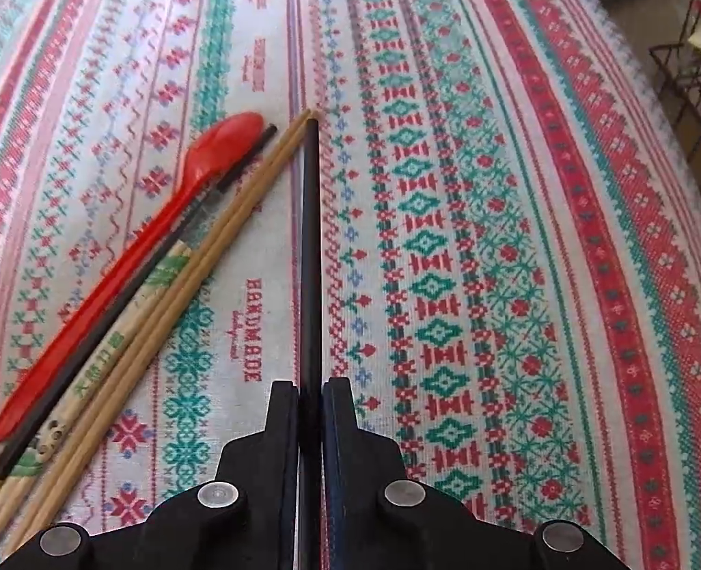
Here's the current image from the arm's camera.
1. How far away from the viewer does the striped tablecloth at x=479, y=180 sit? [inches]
approx. 8.0 inches
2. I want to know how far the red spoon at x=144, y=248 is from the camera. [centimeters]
approx. 20.2 centimeters
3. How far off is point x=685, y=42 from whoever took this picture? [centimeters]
approx. 31.5 centimeters
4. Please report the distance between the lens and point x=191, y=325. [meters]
approx. 0.188 meters
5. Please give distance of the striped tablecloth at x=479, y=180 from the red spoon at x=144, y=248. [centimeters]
approx. 14.5 centimeters
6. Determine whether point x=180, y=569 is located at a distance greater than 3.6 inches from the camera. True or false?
false
